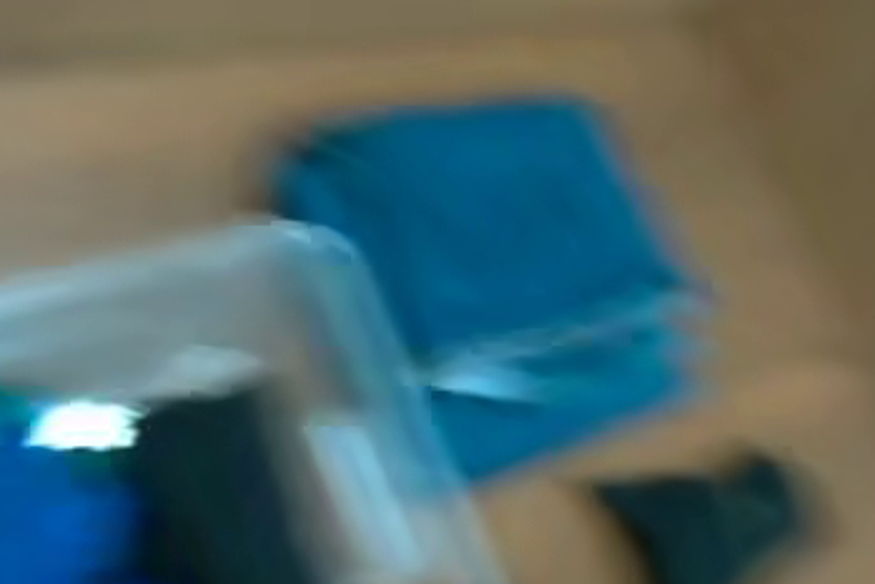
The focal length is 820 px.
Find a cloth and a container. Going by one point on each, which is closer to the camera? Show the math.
Cloth: pixel (477, 194), depth ≈ 58.7 cm
Container: pixel (154, 322), depth ≈ 42.0 cm
Depths: 42.0 < 58.7
Closer: container
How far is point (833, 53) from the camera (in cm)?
78.2
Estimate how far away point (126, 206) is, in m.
0.503
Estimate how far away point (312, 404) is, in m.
0.523
